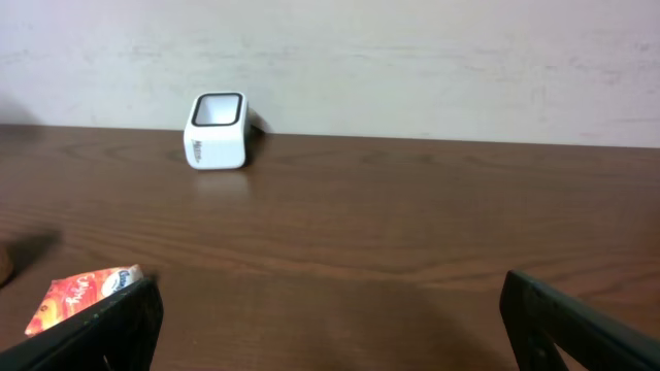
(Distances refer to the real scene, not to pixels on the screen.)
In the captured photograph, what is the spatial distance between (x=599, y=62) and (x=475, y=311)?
454 mm

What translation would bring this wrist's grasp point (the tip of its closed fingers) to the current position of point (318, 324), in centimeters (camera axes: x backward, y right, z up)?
(-18.0, -0.7, -8.1)

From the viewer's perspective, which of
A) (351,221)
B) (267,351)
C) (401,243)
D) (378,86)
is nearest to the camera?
(267,351)

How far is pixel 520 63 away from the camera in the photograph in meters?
0.508

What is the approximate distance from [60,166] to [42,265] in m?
0.254

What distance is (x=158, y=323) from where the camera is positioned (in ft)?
0.309

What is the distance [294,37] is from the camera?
1.758ft

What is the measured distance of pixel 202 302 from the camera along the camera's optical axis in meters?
0.296

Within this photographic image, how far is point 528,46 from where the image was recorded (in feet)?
1.625

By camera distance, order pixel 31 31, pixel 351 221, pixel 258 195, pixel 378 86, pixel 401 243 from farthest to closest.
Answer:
pixel 31 31
pixel 378 86
pixel 258 195
pixel 351 221
pixel 401 243

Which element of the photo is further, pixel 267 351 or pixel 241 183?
pixel 241 183

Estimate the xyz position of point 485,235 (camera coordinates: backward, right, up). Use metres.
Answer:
(-0.366, 0.174, -0.056)

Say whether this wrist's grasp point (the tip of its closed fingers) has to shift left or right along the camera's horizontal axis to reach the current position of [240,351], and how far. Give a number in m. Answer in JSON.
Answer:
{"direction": "left", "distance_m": 0.066}

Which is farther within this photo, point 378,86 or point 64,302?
point 378,86

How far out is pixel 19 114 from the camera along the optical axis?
0.683m

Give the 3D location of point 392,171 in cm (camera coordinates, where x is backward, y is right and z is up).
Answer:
(-49.4, 9.6, 1.9)

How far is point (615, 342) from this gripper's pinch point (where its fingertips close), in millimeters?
63

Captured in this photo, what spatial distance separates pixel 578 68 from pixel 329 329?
0.530m

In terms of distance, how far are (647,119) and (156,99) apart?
2.733 ft

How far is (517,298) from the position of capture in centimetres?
8.8

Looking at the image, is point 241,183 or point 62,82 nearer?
point 241,183

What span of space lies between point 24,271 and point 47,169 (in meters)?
0.255

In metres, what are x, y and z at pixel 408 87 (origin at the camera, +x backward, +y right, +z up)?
(-0.548, 0.134, 0.159)

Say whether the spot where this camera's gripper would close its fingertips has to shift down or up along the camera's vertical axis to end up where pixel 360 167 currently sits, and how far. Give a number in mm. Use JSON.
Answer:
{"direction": "up", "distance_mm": 60}

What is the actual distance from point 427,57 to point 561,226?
0.306m

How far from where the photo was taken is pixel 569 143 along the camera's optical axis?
55.9 cm

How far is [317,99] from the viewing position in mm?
581
